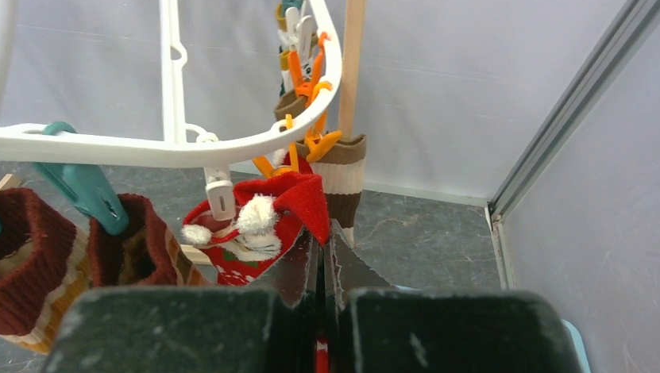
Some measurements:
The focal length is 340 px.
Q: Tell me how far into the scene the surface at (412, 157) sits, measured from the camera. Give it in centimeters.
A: 60.5 cm
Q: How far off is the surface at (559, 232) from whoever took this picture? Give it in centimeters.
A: 48.0 cm
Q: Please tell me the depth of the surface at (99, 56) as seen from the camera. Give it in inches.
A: 21.6 in
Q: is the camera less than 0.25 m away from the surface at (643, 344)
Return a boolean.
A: false
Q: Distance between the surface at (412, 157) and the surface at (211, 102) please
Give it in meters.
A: 0.360 m
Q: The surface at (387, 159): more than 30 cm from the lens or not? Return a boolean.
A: true
